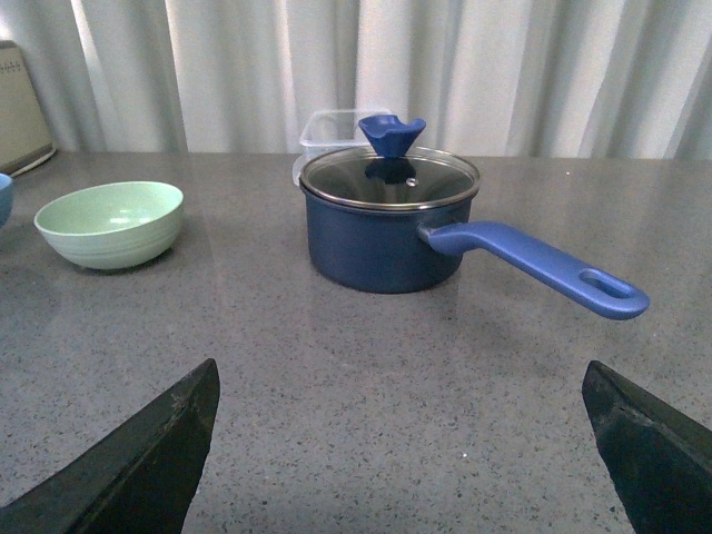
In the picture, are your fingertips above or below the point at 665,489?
Above.

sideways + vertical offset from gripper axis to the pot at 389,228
Right: 1.8 centimeters, down: 8.0 centimeters.

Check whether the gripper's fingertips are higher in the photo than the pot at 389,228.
No.

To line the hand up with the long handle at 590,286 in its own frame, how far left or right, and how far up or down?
Right: 11.8 centimeters, down: 5.6 centimeters.

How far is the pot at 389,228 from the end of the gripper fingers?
Approximately 26.6 centimeters.

